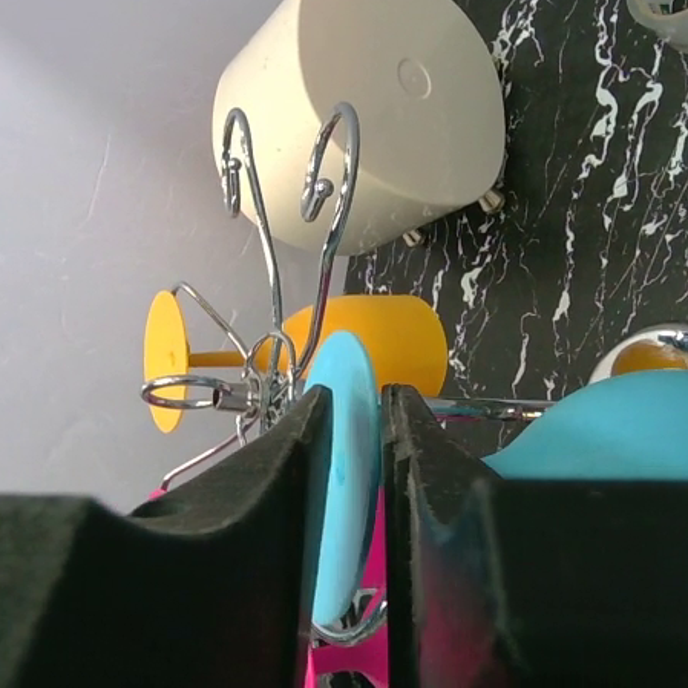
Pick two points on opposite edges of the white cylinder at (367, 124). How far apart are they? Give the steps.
Actual size ≈ 21.8 cm
Opposite edges: (275, 11), (442, 215)
Size in pixels = √((442 − 275)² + (215 − 11)²) = 264 px
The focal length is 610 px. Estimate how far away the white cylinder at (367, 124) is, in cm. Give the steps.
Distance = focal length × actual size ÷ size in pixels = 610 × 21.8 ÷ 264 = 50.4 cm
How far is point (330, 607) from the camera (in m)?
0.145
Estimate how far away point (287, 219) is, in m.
0.567
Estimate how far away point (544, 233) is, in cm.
55.6
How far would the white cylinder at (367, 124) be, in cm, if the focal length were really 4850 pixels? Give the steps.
Distance = focal length × actual size ÷ size in pixels = 4850 × 21.8 ÷ 264 = 400.5 cm
